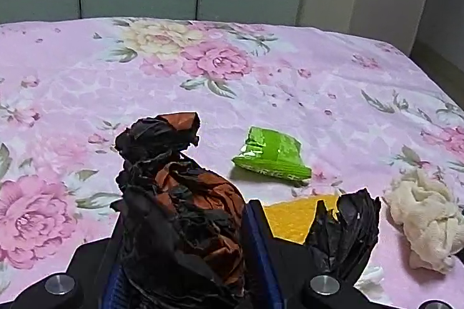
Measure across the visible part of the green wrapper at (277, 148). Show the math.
Actual span ≈ 3.4 cm
Edges: (269, 175), (282, 133)
Span in pixels = √((282 - 269)² + (175 - 133)²) = 44 px
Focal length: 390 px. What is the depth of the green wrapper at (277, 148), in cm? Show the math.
Distance = focal length × actual span / span in pixels = 390 × 3.4 / 44 = 30.1 cm
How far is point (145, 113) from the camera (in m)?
0.342
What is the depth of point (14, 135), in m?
0.299
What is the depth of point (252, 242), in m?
0.096
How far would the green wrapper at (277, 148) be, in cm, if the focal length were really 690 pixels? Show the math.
Distance = focal length × actual span / span in pixels = 690 × 3.4 / 44 = 53.3 cm
